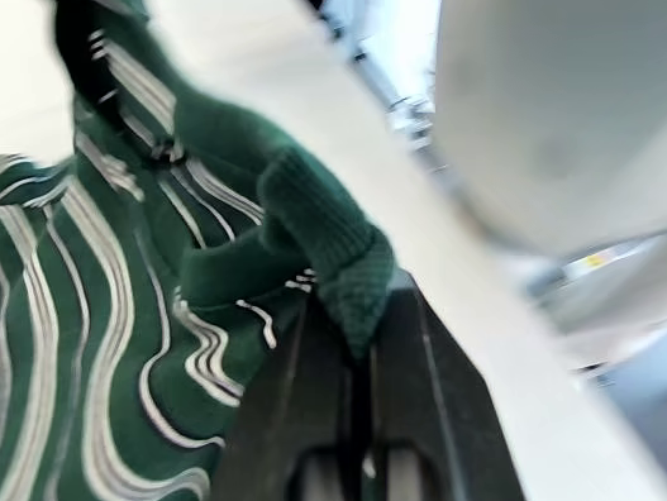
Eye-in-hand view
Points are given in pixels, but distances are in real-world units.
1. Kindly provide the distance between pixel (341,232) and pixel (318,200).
7 mm
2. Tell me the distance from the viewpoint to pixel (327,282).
66 mm
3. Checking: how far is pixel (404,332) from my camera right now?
62 mm
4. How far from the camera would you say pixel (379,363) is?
60 mm
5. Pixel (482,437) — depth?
55 mm
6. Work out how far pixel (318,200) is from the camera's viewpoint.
68 mm
